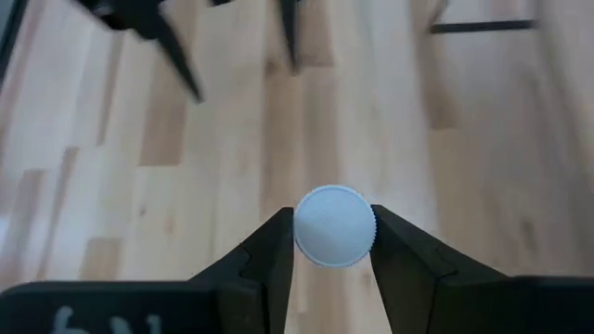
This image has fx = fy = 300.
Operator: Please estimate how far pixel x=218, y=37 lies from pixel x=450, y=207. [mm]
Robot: 328mm
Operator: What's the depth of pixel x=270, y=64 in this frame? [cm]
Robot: 35.4cm
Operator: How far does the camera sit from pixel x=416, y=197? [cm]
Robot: 29.9cm
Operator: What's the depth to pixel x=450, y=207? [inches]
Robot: 11.6in
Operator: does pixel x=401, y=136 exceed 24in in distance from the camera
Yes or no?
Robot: No
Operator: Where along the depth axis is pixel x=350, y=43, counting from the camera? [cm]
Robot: 35.8cm
